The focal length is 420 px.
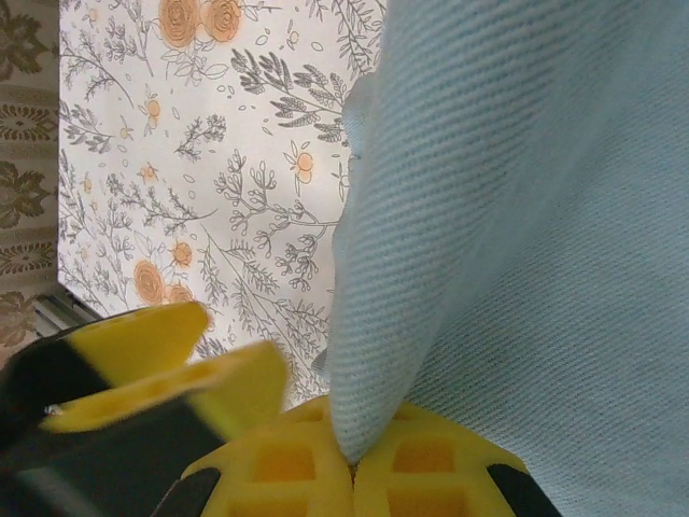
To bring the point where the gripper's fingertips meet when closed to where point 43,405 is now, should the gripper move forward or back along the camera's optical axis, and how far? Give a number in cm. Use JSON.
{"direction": "forward", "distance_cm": 8.0}

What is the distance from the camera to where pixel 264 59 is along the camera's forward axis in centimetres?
24.3

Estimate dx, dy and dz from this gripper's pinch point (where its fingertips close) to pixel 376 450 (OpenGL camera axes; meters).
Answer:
(0.003, 0.005, 0.026)

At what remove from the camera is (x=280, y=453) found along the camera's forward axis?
0.233ft

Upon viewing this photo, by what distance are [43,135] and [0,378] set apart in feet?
1.133

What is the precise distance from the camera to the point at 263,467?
67mm

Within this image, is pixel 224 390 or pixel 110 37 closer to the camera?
pixel 224 390

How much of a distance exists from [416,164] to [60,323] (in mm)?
512

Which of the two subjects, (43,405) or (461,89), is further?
(43,405)

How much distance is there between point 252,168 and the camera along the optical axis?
10.40 inches

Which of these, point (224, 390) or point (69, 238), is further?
point (69, 238)

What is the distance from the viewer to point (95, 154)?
35.0 centimetres

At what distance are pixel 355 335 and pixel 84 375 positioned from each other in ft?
0.612

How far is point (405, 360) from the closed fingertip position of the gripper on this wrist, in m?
0.036

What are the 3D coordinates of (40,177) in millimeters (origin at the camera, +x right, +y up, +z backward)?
(-313, 82, -423)

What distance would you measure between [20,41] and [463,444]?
0.489 metres

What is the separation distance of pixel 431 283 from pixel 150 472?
85mm

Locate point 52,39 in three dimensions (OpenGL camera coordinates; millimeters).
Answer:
(-276, 205, -389)

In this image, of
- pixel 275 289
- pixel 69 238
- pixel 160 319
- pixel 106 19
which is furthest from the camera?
pixel 69 238

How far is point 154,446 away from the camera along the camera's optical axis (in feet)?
0.327

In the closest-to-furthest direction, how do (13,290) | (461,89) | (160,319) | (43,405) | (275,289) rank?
(461,89), (43,405), (160,319), (275,289), (13,290)

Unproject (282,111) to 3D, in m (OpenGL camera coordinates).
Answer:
(-0.038, 0.085, -0.244)

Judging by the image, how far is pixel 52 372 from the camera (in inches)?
7.41

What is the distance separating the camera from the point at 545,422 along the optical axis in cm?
9.6

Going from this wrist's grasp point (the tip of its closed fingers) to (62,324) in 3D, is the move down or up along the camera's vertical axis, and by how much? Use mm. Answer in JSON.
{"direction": "down", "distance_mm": 36}

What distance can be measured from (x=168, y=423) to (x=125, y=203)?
29.0 cm

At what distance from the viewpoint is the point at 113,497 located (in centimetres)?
9.5
